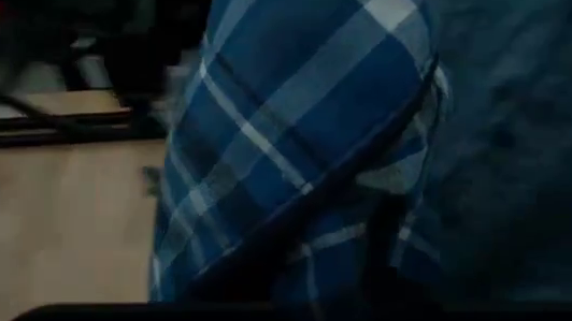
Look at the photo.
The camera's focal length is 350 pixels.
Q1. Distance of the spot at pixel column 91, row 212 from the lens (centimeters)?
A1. The z-distance from the camera to the spot at pixel column 91, row 212 is 60.6 centimeters.

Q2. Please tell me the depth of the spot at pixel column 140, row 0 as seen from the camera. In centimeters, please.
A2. In this image, the depth of the spot at pixel column 140, row 0 is roughly 19.5 centimeters.

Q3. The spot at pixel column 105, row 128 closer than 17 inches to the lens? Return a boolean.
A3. False

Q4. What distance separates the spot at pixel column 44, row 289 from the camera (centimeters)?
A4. From the viewpoint of this photo, the spot at pixel column 44, row 289 is 50.6 centimeters away.

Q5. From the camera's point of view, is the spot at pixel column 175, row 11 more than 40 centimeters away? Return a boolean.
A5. False

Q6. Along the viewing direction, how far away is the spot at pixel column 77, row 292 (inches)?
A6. The spot at pixel column 77, row 292 sits 20.0 inches from the camera.

